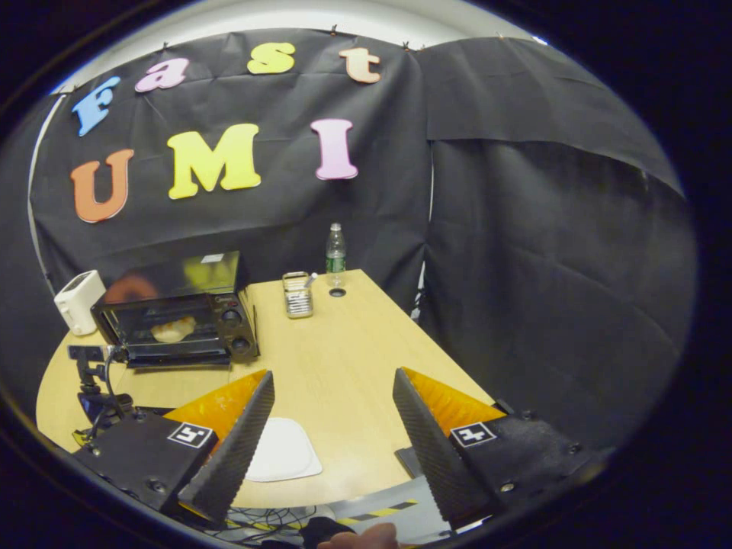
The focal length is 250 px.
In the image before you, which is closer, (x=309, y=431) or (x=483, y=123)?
(x=309, y=431)

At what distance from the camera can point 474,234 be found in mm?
881

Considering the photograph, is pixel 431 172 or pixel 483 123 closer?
pixel 483 123

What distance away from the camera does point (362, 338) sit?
550 millimetres

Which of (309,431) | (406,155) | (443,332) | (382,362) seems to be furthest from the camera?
(443,332)

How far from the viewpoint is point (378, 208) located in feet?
3.328

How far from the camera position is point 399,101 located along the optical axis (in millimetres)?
858

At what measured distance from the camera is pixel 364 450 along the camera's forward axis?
0.276 metres

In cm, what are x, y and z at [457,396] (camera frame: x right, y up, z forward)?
(4.8, -6.7, 10.2)

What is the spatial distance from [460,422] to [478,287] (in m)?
0.915

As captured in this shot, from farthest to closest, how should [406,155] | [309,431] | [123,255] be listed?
[406,155] → [123,255] → [309,431]

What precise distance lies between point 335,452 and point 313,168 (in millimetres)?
969

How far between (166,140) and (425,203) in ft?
3.796

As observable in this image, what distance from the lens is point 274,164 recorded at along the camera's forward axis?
78.1 cm

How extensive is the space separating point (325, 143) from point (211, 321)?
825 millimetres

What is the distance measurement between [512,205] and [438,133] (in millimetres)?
513

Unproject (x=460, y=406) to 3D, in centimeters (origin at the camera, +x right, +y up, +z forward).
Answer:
(4.7, -6.8, 9.2)

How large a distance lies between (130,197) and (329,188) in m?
0.810

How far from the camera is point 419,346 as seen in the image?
0.532 metres

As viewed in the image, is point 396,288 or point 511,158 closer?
point 511,158

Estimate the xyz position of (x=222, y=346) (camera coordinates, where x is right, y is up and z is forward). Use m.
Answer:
(-0.289, -0.169, 0.415)

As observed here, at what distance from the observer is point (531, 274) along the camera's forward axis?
67.2 cm

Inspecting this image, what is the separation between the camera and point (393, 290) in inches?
47.18
